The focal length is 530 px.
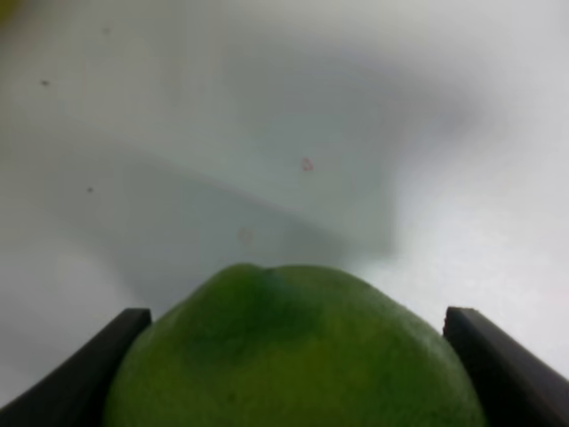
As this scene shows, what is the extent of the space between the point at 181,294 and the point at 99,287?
0.025 metres

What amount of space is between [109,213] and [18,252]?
0.101 ft

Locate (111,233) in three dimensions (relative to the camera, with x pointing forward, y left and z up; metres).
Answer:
(0.157, 0.050, -0.005)

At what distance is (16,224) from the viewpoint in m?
0.158

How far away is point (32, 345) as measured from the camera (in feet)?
0.546

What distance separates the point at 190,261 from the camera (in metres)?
0.157

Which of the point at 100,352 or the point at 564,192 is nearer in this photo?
the point at 100,352

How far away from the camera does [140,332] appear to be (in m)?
0.106

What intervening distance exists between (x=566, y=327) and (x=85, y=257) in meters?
0.138

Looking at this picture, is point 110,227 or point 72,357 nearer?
point 72,357

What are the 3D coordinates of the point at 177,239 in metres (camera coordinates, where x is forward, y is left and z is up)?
(0.156, 0.031, -0.007)

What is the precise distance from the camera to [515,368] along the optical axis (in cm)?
9.1

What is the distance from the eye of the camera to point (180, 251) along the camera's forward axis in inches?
6.17

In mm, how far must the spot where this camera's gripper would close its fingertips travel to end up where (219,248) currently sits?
48

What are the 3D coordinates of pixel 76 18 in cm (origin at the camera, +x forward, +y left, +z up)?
(14.3, 5.5, 5.3)

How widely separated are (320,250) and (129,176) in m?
0.058

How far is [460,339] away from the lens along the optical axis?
0.355ft

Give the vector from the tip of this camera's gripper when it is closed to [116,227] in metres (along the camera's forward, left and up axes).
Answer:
(0.037, 0.053, 0.028)

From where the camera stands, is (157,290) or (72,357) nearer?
(72,357)

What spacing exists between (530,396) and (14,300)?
143mm

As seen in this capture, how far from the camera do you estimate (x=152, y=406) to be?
0.081 m

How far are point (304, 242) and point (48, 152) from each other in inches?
3.01

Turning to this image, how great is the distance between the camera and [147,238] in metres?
0.157

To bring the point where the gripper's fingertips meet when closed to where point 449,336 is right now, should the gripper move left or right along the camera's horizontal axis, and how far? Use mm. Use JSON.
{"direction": "right", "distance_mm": 31}

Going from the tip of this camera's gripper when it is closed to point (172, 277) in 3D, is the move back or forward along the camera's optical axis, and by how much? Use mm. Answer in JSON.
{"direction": "forward", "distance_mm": 39}
